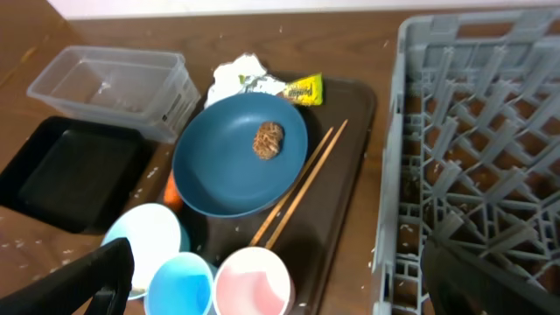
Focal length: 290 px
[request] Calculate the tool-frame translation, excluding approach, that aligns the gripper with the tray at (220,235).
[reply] Go 8.0cm to the left and 19.3cm down.
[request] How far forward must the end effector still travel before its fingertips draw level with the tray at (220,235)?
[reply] 24.0cm more.
